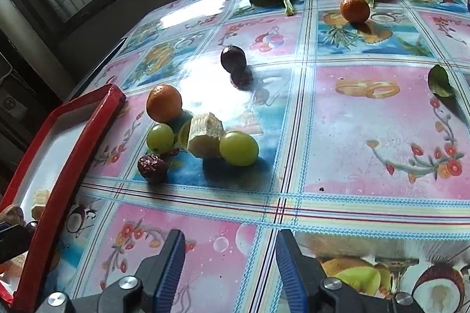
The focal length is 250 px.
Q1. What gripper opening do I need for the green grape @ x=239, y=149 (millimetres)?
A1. 26 millimetres

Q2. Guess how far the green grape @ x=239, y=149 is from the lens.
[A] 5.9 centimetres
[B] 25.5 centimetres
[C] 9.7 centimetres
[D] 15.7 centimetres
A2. [D] 15.7 centimetres

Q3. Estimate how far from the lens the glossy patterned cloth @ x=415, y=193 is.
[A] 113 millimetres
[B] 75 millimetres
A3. [A] 113 millimetres

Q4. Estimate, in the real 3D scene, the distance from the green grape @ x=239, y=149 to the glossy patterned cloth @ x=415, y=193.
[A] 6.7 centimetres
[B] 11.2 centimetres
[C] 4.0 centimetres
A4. [B] 11.2 centimetres

